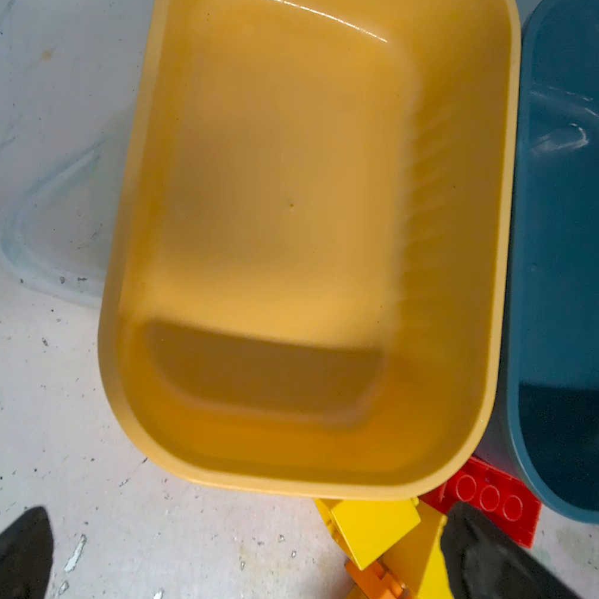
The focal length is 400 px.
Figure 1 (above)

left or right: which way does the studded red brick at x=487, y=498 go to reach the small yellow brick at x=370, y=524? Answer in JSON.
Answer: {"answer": "left"}
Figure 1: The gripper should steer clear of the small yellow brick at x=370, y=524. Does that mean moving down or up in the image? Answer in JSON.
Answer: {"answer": "up"}
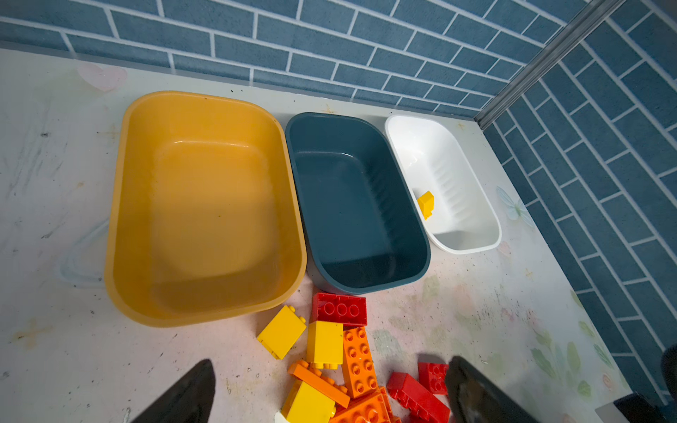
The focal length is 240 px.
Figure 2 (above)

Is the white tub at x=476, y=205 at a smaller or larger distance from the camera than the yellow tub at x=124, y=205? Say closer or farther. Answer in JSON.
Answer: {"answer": "farther"}
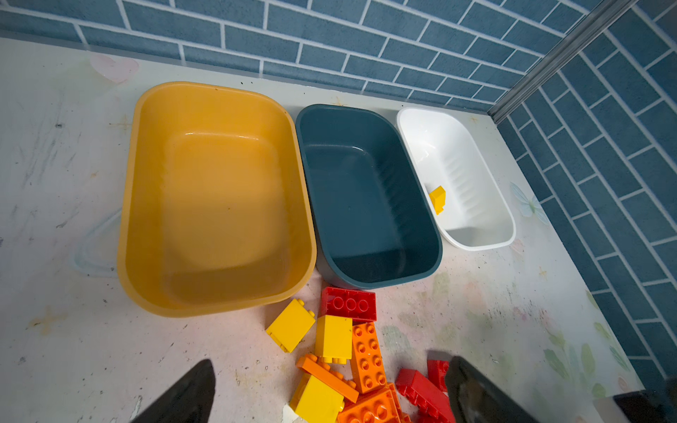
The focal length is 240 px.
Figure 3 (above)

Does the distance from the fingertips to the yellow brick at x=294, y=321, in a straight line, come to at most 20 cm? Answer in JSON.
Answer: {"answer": true}
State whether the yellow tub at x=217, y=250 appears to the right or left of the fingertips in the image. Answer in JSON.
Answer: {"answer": "left"}
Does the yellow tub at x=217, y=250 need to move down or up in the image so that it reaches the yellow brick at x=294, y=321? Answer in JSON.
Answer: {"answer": "down"}
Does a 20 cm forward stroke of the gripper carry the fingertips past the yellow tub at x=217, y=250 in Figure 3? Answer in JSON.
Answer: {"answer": true}
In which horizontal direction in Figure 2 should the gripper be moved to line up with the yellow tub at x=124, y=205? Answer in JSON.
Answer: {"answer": "left"}
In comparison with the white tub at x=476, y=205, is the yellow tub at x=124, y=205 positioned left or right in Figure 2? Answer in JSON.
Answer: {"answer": "left"}
